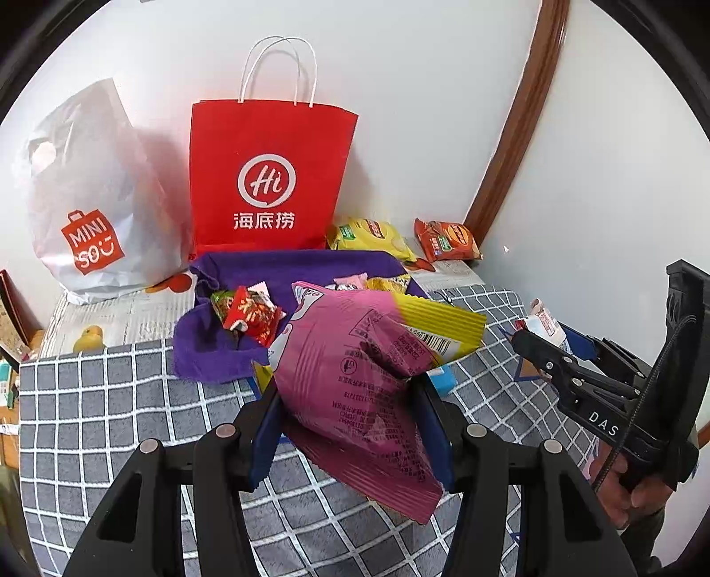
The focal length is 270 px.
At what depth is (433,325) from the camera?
109 mm

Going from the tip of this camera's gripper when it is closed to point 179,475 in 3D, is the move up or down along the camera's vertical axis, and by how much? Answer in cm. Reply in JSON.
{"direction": "down", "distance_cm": 1.6}

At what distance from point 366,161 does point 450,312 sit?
478mm

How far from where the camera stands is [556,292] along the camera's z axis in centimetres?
52.1

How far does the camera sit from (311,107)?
0.286 metres

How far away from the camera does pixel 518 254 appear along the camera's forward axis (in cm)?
60.8

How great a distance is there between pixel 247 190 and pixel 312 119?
0.136 meters

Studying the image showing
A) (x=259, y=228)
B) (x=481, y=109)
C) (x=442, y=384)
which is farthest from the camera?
(x=481, y=109)

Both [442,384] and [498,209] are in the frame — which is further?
[498,209]

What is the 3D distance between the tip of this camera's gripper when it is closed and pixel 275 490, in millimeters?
165

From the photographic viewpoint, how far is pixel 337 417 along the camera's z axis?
0.305ft

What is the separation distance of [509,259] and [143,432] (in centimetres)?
82.1

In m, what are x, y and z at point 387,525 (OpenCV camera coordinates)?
(0.035, 0.200, 0.191)

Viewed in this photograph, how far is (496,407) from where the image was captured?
12.91 inches

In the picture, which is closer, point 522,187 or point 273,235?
point 273,235

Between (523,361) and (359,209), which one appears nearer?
(523,361)

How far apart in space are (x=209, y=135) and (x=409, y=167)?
41.9 centimetres

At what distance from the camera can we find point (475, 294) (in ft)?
1.721

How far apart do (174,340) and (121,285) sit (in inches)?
6.83

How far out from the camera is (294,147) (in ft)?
1.062

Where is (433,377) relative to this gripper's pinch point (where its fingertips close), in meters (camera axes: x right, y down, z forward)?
(0.090, 0.040, 0.145)

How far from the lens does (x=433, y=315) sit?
4.34 inches

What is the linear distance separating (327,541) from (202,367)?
20.9 cm

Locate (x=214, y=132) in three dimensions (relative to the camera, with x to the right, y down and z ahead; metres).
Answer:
(-0.173, -0.224, 0.265)

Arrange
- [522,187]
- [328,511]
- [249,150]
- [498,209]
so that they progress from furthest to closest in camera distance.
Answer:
[498,209], [522,187], [249,150], [328,511]

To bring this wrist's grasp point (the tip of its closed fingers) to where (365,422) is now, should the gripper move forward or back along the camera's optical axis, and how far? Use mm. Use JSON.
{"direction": "back", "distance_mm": 38}

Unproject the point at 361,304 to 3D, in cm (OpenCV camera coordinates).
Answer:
(0.5, -0.1, 10.6)
